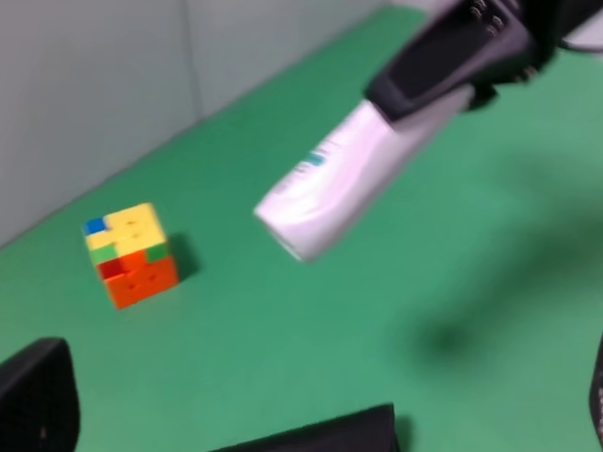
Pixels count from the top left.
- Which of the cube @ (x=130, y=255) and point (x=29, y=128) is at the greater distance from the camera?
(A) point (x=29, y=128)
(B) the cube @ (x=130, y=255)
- (A)
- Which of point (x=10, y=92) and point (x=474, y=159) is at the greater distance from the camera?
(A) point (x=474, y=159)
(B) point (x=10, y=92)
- (A)
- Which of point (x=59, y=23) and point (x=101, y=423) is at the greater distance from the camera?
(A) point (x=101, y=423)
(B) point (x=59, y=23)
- (B)
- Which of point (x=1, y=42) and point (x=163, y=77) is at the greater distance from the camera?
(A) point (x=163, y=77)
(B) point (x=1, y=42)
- (A)
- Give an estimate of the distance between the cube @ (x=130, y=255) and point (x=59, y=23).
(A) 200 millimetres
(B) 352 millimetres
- (A)
